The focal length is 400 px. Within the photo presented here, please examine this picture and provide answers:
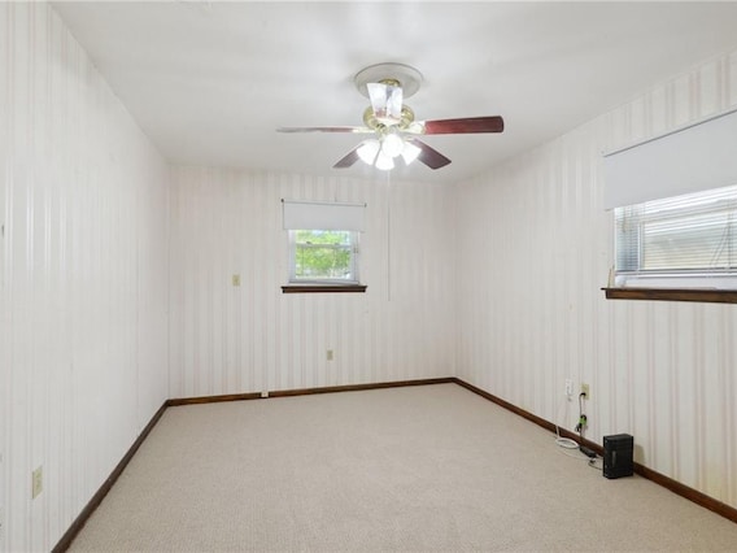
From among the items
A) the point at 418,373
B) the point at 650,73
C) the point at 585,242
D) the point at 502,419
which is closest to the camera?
the point at 650,73

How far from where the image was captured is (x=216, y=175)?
4113 millimetres

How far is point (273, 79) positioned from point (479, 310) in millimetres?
3108

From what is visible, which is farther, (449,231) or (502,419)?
(449,231)

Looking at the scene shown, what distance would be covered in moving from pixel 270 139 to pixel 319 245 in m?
1.44

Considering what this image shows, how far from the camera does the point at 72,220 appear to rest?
189 centimetres

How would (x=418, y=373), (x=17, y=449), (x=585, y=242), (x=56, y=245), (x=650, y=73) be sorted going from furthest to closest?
1. (x=418, y=373)
2. (x=585, y=242)
3. (x=650, y=73)
4. (x=56, y=245)
5. (x=17, y=449)

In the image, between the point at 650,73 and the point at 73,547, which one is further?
the point at 650,73

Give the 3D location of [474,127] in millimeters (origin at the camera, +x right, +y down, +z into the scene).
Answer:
(560, -788, 2131)

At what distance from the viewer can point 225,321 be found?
4125 mm

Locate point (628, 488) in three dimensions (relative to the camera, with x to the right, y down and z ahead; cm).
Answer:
(151, 123, 233)

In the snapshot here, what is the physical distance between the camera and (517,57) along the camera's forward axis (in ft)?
6.75

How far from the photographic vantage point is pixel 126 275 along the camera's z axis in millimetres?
2685

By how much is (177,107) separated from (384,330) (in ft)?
9.85

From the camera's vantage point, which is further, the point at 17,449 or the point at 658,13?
the point at 658,13

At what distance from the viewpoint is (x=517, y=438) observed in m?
3.10

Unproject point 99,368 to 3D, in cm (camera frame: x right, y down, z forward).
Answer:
(-148, 50, 220)

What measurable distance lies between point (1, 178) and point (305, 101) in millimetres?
1661

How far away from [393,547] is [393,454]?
38.3 inches

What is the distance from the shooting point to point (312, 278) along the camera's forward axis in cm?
445

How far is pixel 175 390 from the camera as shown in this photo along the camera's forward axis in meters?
3.97

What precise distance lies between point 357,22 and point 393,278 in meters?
3.13

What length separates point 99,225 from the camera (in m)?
2.22
